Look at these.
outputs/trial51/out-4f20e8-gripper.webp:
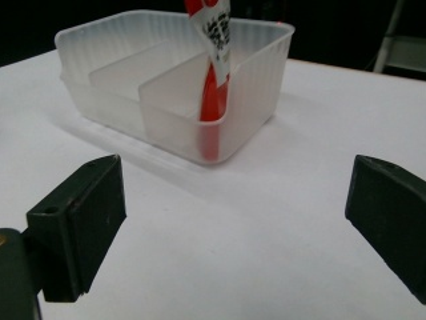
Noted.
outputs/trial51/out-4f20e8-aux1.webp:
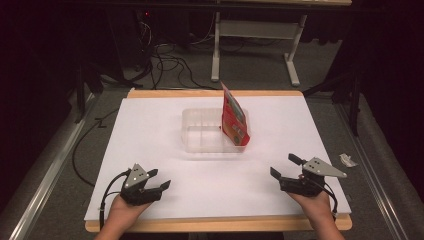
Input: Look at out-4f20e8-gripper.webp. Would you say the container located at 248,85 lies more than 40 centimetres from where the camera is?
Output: Nope.
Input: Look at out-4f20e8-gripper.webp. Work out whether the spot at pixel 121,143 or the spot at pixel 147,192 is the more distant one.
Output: The spot at pixel 121,143.
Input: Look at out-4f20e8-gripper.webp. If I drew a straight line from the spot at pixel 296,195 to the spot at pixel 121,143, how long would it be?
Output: 18.6 centimetres.
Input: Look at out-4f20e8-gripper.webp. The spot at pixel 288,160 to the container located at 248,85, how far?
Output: 8.2 centimetres.
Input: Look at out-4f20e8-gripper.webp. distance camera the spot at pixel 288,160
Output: 27.4 centimetres.
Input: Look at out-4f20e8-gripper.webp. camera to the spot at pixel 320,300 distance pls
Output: 17.3 centimetres.
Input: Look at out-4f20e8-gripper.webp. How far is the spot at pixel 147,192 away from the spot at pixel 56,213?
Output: 18.9 centimetres.
